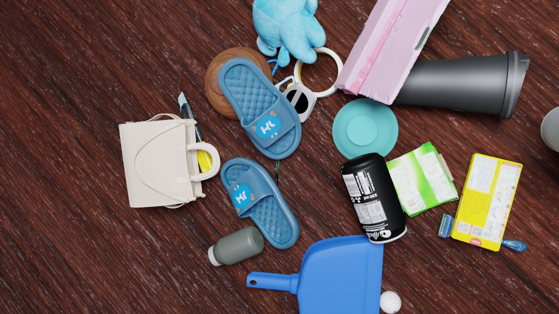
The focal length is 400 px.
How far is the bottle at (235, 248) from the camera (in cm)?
81.9
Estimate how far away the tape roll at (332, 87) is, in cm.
76.3
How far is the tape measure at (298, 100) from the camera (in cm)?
76.9
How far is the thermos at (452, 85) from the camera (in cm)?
66.4
